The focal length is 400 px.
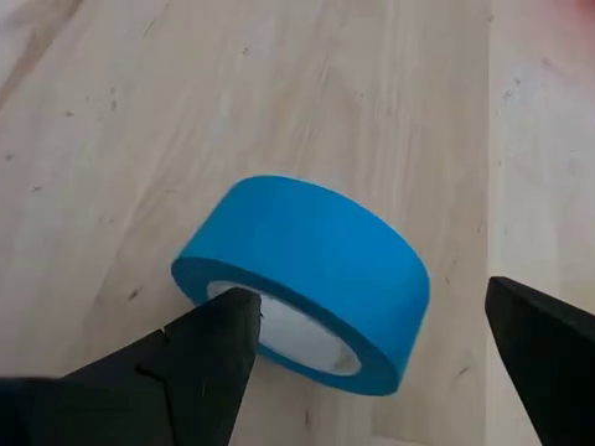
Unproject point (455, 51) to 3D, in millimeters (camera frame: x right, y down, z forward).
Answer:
(96, -104, 235)

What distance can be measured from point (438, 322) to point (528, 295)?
7.4 cm

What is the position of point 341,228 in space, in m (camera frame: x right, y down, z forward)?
(0.010, 0.001, 0.091)

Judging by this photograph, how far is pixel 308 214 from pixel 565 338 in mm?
57

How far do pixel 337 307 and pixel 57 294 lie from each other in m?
0.081

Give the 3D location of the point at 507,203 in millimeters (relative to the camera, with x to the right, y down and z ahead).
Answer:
(109, -10, 199)

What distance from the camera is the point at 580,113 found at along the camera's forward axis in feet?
0.865

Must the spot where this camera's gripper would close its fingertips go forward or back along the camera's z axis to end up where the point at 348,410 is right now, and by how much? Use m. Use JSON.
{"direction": "forward", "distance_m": 0.023}

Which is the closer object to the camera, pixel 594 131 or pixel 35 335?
pixel 35 335

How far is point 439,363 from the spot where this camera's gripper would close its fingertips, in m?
0.064

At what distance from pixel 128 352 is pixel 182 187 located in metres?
0.081

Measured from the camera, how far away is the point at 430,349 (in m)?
0.150

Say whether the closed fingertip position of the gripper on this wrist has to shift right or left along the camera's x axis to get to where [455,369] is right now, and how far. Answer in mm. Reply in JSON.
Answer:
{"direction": "right", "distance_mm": 41}

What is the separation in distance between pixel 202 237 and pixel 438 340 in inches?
4.09

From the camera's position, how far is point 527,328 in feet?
0.268

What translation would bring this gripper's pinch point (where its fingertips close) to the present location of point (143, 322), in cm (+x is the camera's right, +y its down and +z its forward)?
(-6.5, 1.0, 1.3)

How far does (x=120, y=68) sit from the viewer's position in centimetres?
15.1

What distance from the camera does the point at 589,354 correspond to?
6.4cm

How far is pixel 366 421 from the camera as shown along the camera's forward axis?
131 mm

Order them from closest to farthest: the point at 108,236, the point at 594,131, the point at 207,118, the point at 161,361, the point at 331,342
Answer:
the point at 161,361, the point at 331,342, the point at 108,236, the point at 207,118, the point at 594,131

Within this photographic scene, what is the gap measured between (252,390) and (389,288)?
0.196 ft

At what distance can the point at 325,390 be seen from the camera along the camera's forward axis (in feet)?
0.427

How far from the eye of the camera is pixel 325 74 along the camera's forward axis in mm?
187

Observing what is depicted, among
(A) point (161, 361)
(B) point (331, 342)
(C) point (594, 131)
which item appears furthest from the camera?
(C) point (594, 131)

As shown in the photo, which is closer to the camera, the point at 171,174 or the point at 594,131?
the point at 171,174

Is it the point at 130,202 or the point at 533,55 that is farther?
the point at 533,55

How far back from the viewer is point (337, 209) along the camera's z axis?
0.307 feet
